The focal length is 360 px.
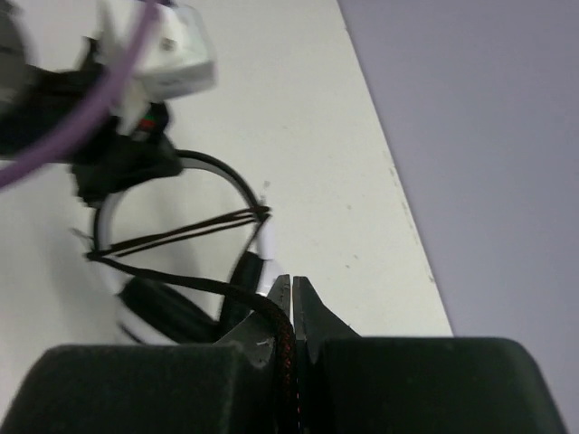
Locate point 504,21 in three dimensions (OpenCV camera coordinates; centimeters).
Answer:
(31.9, -30.1, 53.3)

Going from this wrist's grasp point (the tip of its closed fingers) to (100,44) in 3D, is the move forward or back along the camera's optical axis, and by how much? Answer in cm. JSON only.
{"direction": "forward", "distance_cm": 6.2}

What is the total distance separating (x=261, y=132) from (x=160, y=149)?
33.2 cm

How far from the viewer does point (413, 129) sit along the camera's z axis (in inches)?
27.21

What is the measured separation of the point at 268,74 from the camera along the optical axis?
2.027ft

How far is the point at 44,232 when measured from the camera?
1.296ft

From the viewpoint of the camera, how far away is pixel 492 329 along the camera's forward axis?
0.647 metres

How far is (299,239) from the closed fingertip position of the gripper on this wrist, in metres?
0.423

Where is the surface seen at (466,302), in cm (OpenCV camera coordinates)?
(33.1, 15.9, 67.9)

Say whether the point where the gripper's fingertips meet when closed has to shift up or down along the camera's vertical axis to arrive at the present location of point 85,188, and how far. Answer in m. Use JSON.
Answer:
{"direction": "up", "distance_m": 0.045}

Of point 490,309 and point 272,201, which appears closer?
point 272,201

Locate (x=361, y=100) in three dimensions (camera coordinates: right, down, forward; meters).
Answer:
(0.139, -0.244, 0.730)

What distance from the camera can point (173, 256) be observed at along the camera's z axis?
46.2 cm

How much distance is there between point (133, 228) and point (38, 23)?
28.4 cm

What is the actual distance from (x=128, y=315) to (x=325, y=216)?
0.382 meters

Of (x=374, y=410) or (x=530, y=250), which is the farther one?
(x=530, y=250)

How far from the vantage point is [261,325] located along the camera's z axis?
0.088 m

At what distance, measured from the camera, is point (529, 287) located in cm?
58.3

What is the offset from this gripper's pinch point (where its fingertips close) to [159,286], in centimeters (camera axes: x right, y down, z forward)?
(-11.2, 3.3, 15.3)

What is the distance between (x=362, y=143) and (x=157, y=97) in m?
0.549

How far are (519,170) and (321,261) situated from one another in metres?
0.346

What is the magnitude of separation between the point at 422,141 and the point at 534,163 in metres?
0.198

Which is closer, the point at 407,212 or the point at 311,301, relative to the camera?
the point at 311,301

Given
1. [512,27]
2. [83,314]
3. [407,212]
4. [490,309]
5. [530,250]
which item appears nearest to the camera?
[83,314]

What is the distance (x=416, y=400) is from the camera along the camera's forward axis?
0.099 ft

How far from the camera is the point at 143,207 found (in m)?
0.457

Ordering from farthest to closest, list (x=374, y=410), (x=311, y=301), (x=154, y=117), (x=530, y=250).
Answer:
(x=530, y=250) > (x=154, y=117) > (x=311, y=301) > (x=374, y=410)
